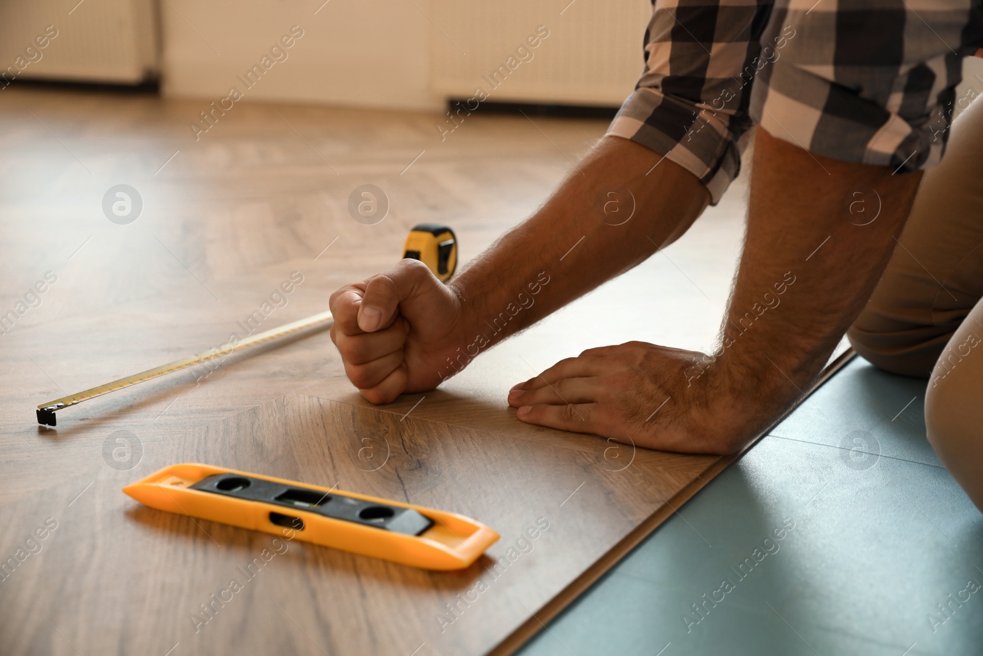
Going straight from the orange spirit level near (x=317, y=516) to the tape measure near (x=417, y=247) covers 43cm.
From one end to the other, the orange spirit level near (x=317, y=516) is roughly 21cm.
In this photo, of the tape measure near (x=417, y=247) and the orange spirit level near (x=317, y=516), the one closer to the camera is the orange spirit level.
